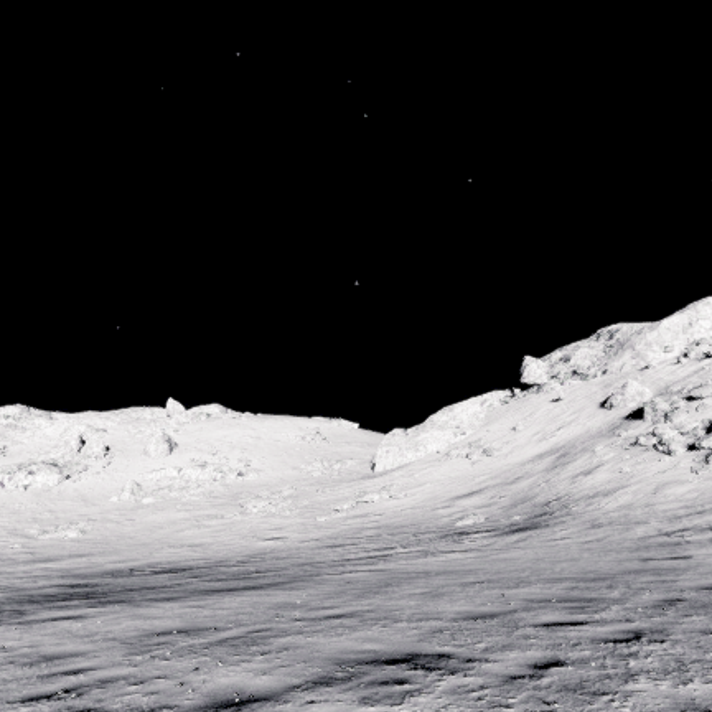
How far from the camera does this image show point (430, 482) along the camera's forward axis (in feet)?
127

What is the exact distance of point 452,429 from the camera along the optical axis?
5099cm

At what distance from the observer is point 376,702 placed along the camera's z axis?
4274mm

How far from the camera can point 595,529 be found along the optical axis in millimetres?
19428

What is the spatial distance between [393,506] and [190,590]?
22.1 m

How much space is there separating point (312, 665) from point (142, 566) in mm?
21373

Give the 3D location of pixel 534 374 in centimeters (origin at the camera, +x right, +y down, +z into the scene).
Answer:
(1727, 181, 5269)

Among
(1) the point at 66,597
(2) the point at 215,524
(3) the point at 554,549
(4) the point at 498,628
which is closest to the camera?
(4) the point at 498,628

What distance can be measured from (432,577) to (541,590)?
3.81 metres

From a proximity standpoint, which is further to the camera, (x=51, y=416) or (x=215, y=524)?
(x=51, y=416)

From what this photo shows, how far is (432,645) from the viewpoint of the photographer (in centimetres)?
592

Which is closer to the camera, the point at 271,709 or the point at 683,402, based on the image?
the point at 271,709

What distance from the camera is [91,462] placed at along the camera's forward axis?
169ft

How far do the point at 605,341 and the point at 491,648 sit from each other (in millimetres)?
51134

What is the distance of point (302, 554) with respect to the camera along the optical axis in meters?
23.2

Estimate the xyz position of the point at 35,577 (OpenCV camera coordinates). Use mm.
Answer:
(-13706, 9440, 22255)

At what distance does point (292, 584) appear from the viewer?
1374cm

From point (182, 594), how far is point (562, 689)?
11562 mm

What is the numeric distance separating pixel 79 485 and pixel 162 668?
4725cm

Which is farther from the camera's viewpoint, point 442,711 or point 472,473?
point 472,473

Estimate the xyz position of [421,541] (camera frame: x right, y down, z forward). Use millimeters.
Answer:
(2704, 7918, 23220)

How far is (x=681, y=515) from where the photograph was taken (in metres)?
19.2

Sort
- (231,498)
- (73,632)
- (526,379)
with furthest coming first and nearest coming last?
(526,379), (231,498), (73,632)
